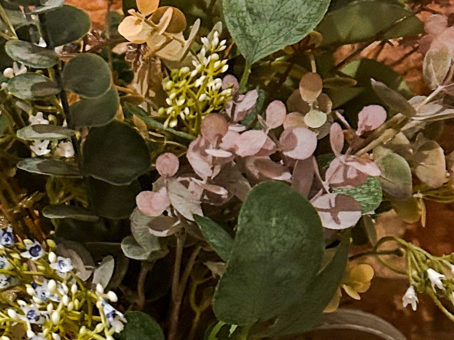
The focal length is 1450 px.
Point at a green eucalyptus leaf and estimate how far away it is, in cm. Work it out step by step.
Position in the image: (270, 255)
Endpoints: (240, 326), (296, 192)
Size in the image = sqrt((296 - 240)^2 + (326 - 192)^2) = 145 px
Physical size: about 5.0 cm
Depth = focal length * physical size / size in the image = 1450 * 5.0 / 145 = 50.0 cm
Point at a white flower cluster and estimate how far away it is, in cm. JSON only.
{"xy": [20, 297], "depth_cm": 54.9}
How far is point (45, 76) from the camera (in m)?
0.516
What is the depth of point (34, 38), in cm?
50.6
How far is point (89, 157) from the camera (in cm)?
52.3
